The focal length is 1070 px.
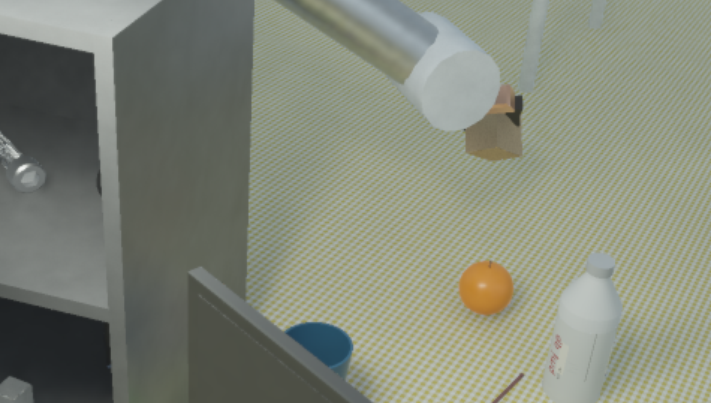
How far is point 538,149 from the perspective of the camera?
1.713 metres

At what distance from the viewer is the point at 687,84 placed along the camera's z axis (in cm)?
198.1

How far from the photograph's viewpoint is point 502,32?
2116mm

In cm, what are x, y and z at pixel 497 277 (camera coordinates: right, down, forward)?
(17.4, 9.3, 129.8)

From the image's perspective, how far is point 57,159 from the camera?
3.540ft

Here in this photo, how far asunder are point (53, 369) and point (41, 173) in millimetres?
259

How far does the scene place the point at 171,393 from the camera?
1.035 metres

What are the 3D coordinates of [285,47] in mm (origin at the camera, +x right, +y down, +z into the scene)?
(-125, -279, 1963)

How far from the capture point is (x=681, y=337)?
1.318 meters

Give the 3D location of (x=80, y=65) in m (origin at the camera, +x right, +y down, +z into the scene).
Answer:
(-0.276, -0.137, 1.115)

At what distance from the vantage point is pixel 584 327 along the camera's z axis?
1135mm

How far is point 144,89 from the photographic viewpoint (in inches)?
32.59

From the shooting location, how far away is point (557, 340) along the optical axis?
1.170 meters
